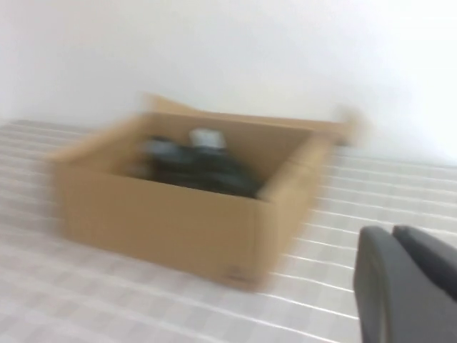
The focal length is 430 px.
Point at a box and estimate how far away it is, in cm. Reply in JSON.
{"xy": [178, 222], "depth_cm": 49.5}
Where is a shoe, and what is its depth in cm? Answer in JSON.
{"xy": [199, 167], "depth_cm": 60.8}
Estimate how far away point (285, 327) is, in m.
0.434
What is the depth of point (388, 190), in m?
0.664
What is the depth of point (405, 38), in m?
0.700
